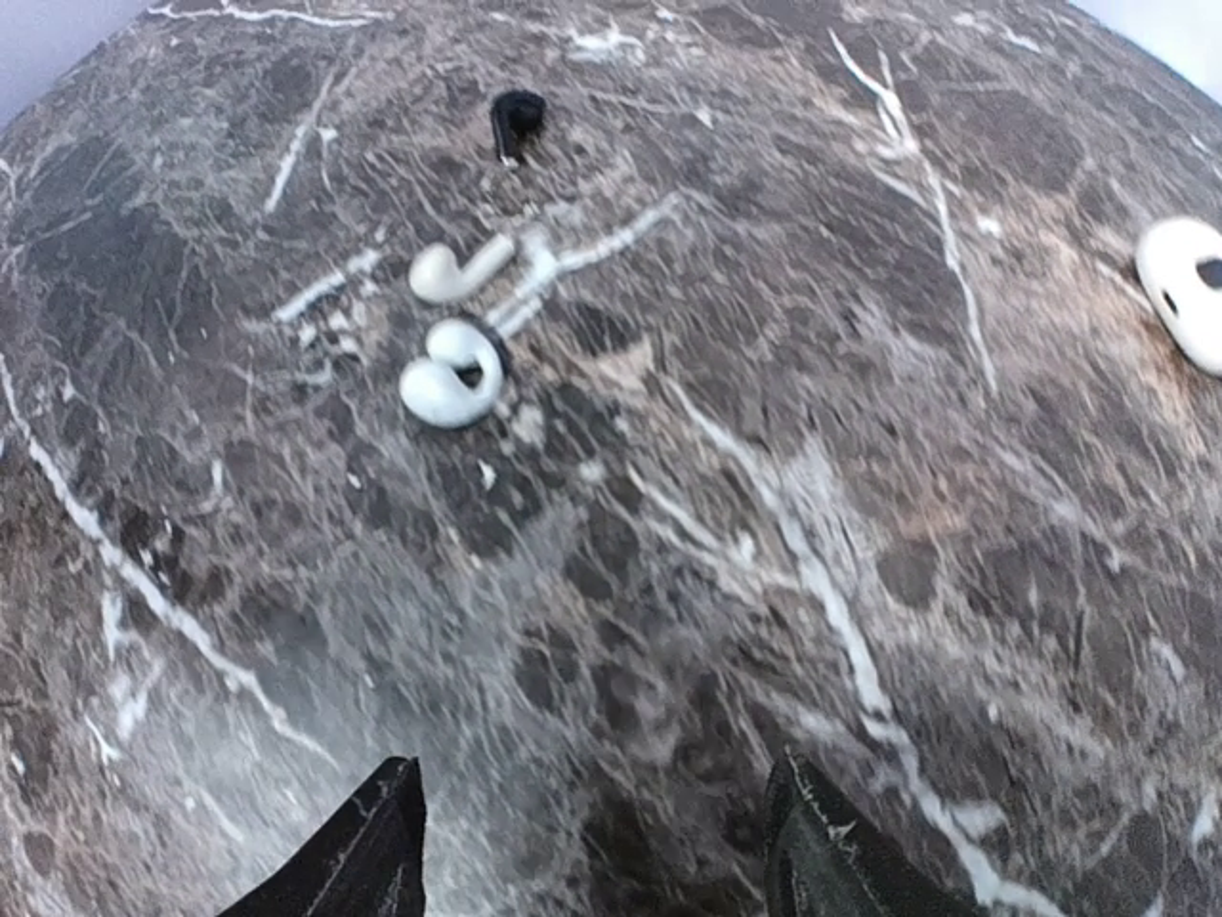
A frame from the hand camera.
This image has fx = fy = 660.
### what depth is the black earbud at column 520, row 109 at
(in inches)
7.6 inches.

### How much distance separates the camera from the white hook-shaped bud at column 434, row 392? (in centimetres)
15.5 centimetres.

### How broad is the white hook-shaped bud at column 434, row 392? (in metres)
0.021 metres.

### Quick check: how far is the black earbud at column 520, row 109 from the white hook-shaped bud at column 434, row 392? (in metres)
0.108 metres.

